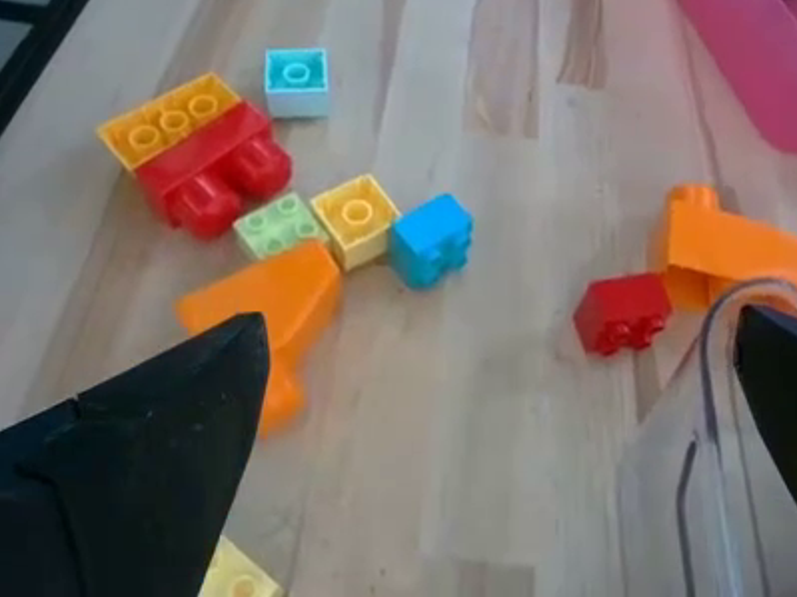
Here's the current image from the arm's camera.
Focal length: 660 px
If the image's left-right axis were kept as is, which side of the small red block near (622, 312) would the green block near (280, 226) be on: left or right?
=> Left
Suppose the small red block near (622, 312) is rotated so it points at the orange block near (284, 288). Does it then point right or left in the camera's view?
=> Left
